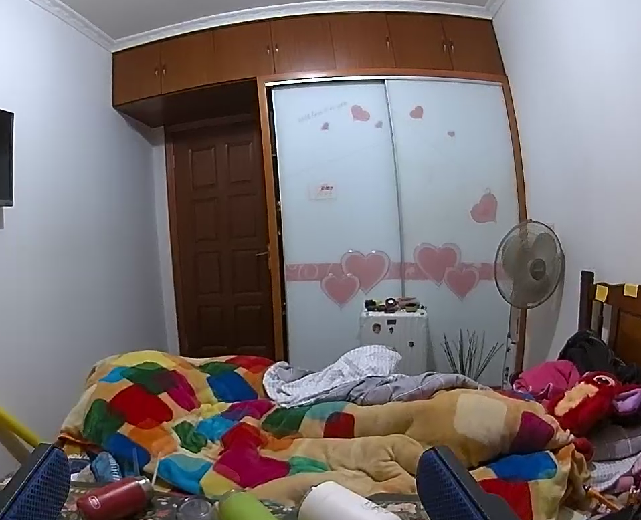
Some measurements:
[request] Compute the depth of the point at column 593, row 332 in camera coordinates. Measure in m. Reply in plain English.
[reply] Roughly 1.34 meters from the viewpoint.
[request] How much depth separates the point at column 368, row 367 from the point at column 109, row 315? Measure in m. Reply in plain English.
[reply] The point at column 109, row 315 is 1.06 meters farther back.
[request] What distance separates the point at column 509, row 167 from the camera? Measure in m. Reply in plain English.
[reply] Depth: 2.33 meters.
[request] How far from the point at column 368, row 367 is the point at column 173, row 315? Measure in m. Reply in plain English.
[reply] About 2.31 meters apart.
